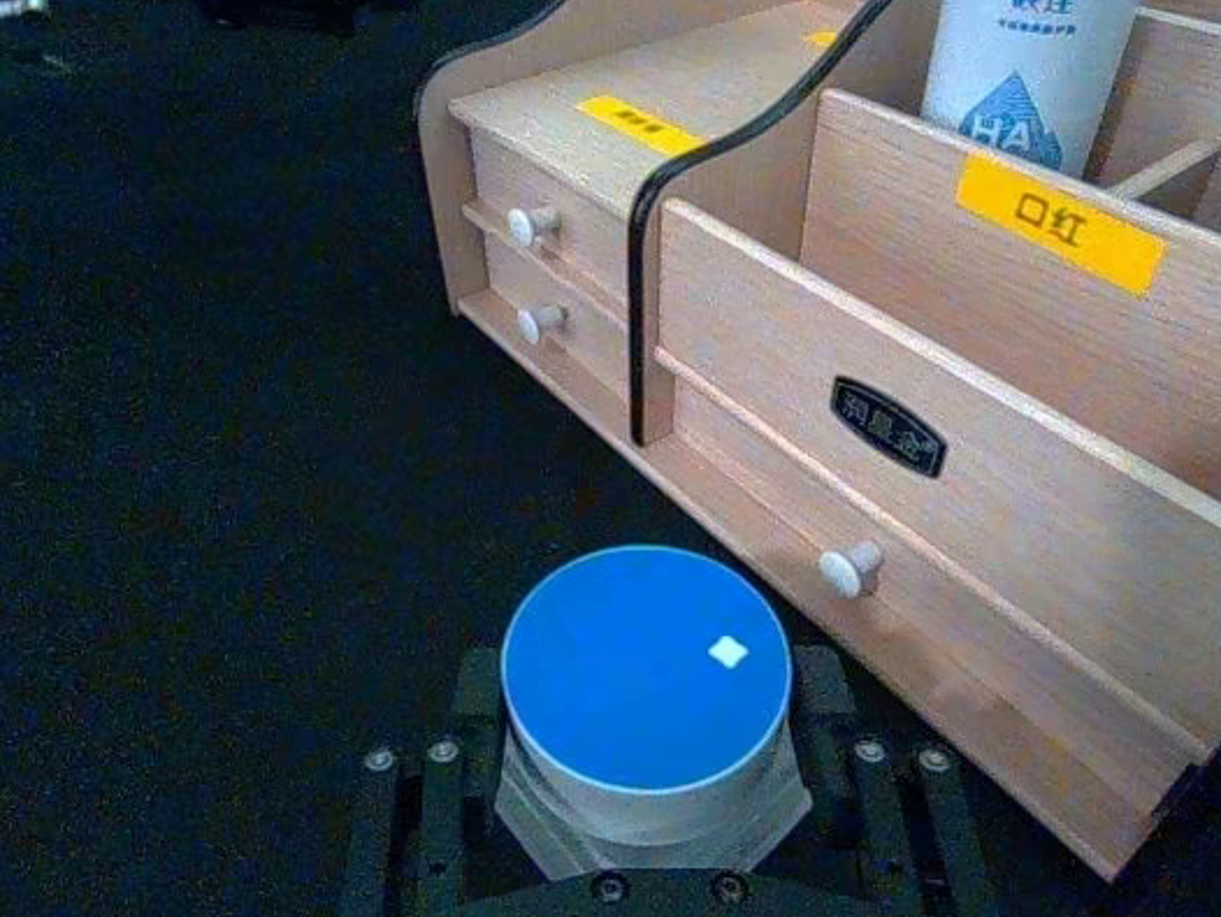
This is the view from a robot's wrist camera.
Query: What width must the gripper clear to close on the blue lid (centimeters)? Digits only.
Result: 4.7
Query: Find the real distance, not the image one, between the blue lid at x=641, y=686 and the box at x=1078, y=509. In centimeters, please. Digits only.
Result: 8.6
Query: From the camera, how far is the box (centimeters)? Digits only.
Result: 16.6
